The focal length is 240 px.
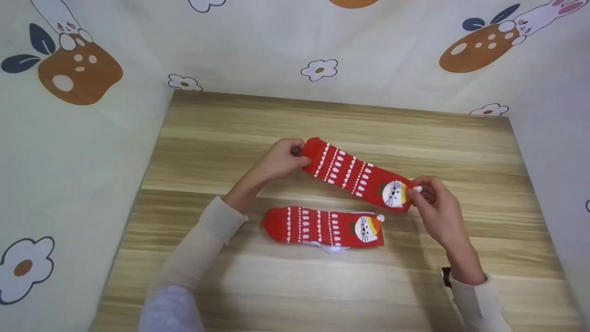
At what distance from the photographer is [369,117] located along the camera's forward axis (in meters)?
0.68

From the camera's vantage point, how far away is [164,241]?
0.51m

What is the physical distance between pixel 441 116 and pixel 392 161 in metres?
0.21

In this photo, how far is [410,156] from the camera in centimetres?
65.6

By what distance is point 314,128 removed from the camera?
0.67 metres

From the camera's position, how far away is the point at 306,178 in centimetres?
61.8

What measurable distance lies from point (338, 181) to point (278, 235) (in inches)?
6.90

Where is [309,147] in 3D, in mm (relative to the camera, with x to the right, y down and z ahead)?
(23, -36, 514)

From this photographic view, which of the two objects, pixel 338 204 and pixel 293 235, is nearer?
pixel 293 235

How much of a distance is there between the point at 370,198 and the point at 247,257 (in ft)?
0.98

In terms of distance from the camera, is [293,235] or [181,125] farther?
[181,125]

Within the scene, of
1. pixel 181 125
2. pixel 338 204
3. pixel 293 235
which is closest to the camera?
pixel 293 235

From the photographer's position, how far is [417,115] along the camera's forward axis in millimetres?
690

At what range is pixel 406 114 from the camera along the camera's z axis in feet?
2.26

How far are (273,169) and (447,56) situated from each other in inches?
17.32

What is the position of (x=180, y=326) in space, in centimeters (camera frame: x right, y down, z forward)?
(-16.0, 21.8, 32.4)

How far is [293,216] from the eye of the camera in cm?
54.0

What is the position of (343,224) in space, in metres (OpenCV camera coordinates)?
(0.101, 0.135, 0.545)

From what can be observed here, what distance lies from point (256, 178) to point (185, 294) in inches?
8.52

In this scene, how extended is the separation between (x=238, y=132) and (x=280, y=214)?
0.26 m

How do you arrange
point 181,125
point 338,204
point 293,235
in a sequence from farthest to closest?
point 181,125 → point 338,204 → point 293,235

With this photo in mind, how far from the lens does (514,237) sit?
593 mm
